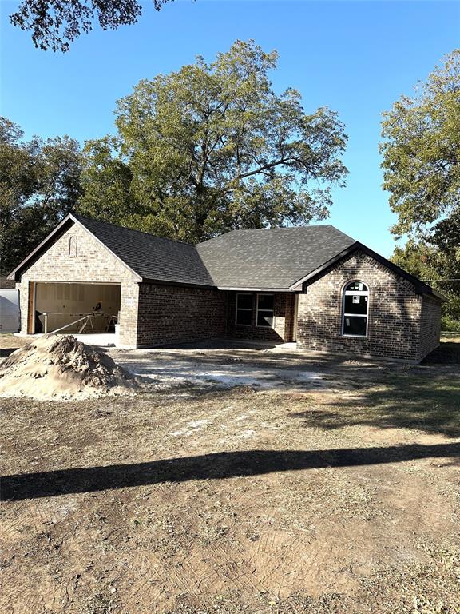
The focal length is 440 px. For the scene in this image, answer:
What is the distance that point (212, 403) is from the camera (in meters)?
8.48

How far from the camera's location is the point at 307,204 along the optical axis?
3728 cm

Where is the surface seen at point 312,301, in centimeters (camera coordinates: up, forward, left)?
(24, 1789, -334)

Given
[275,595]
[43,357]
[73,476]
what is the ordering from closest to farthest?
[275,595], [73,476], [43,357]

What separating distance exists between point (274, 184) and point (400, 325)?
23.1m

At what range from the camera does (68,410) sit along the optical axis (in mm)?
7797

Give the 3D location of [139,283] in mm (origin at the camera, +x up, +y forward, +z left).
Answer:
(921, 17328, 3544)

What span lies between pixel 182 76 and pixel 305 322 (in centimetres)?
2957

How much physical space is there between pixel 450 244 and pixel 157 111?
2772cm

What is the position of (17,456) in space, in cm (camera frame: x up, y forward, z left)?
(-186, 549, 264)

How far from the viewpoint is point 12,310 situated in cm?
1603

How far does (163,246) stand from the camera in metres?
22.7

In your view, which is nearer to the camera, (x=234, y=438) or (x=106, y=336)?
(x=234, y=438)

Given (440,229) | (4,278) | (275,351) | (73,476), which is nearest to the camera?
(73,476)

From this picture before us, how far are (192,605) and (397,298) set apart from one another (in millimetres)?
14812

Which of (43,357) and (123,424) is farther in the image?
(43,357)

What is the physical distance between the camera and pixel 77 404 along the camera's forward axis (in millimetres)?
8234

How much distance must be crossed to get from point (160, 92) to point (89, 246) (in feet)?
85.0

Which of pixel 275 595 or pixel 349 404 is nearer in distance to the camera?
pixel 275 595

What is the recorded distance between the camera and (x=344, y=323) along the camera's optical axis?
17266 millimetres

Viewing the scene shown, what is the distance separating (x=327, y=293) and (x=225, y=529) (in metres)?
14.4

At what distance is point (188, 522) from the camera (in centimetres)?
396

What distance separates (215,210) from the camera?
3641 centimetres
